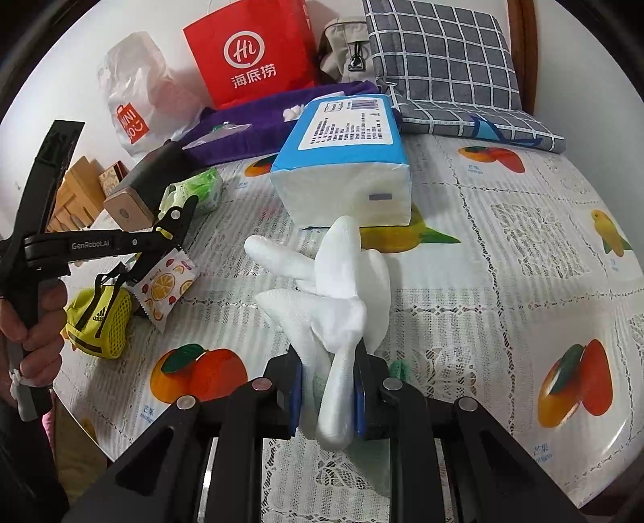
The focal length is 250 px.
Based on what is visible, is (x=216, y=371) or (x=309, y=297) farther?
(x=216, y=371)

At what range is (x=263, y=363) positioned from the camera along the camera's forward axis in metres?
0.130

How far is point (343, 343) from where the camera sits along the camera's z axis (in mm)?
94

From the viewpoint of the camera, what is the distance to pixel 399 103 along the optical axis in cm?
25.2

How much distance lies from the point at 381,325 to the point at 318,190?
0.092 m

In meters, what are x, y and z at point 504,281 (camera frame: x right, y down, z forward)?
(0.112, 0.005, 0.128)

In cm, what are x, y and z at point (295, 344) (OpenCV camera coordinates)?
(-1.3, 2.8, 9.6)

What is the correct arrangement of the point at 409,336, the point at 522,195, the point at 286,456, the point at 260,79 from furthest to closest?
the point at 260,79 → the point at 522,195 → the point at 409,336 → the point at 286,456

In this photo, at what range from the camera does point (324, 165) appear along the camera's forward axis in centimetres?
13.8

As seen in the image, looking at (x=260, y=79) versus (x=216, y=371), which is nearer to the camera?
(x=216, y=371)

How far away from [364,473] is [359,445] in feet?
0.050

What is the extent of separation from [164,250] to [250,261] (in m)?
0.096

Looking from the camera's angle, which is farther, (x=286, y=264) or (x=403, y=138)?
(x=403, y=138)

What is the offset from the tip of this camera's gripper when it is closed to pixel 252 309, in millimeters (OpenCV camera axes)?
(-48, -14, 24)

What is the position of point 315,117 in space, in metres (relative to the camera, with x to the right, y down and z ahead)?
(-0.010, -0.136, 0.185)

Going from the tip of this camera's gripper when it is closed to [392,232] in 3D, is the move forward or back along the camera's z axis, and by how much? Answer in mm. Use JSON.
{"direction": "forward", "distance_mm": 39}

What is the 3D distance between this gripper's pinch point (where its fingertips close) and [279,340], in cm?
2.9

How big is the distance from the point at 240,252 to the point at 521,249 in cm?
21.2

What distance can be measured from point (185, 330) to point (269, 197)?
0.142 metres

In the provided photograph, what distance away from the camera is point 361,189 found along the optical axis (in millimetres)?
149

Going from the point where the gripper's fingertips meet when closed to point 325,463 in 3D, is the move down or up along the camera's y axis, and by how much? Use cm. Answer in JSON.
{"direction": "down", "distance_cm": 5.3}

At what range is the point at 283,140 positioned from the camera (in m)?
0.271

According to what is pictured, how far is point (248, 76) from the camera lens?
1.161 ft

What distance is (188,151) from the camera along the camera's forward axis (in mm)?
289

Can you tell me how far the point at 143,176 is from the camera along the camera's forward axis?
0.226 meters

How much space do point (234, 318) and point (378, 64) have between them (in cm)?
39.4

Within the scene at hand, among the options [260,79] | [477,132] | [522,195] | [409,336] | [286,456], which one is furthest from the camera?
[260,79]
